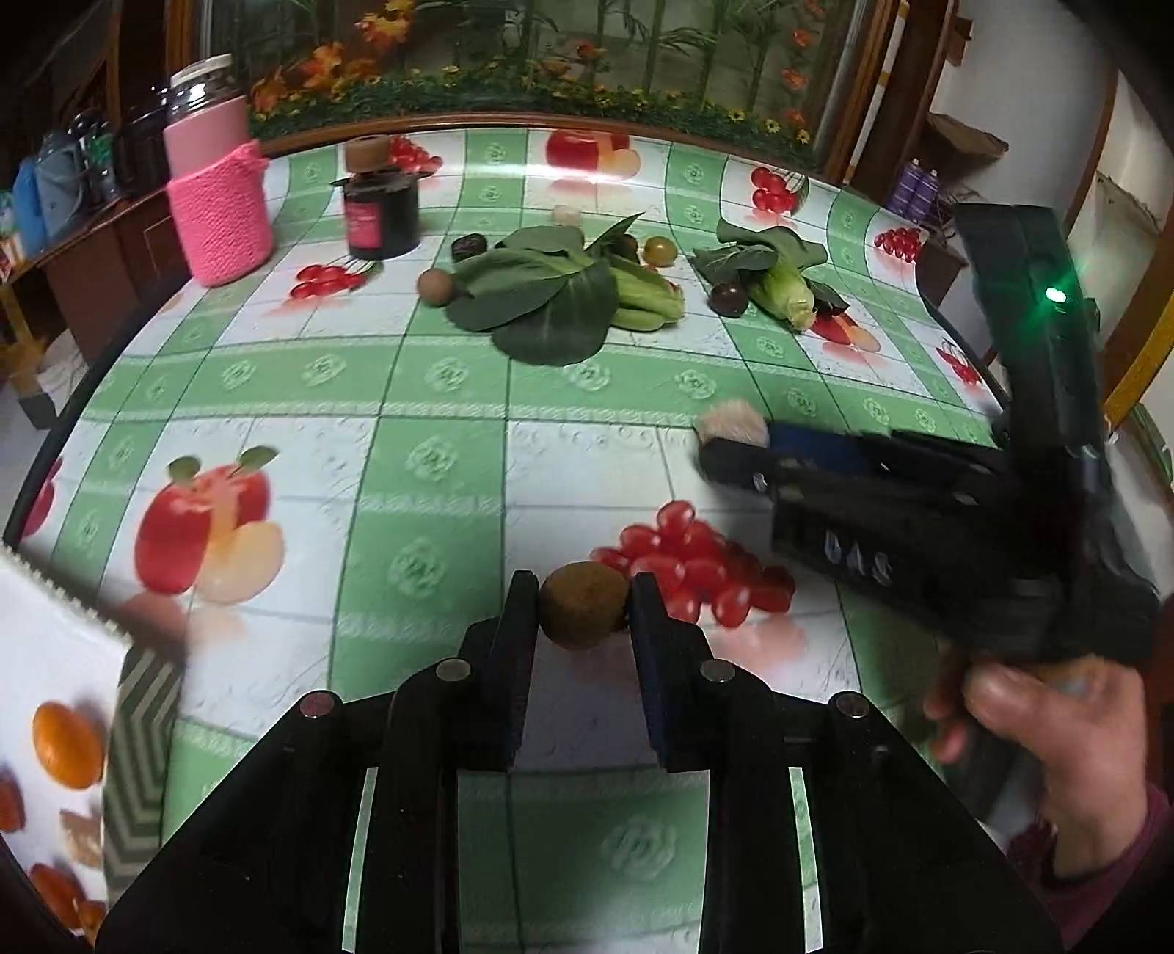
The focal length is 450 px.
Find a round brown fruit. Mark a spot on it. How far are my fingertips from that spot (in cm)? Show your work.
Where the fingertips would meet: at (581, 597), depth: about 13.1 cm
Round brown fruit: at (580, 597), depth: about 11.1 cm
Forward = object depth - fingertip depth = 11.1 - 13.1 = -2.0 cm
Right of the fingertips: about 0.0 cm
Down from the fingertips: about -0.5 cm
Total distance = sqrt(forward^2 + right^2 + down^2) = sqrt((-2.0)^2 + 0.0^2 + (-0.5)^2) = 2.1 cm
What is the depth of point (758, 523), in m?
0.18
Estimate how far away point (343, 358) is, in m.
0.21
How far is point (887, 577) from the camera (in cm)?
8.6
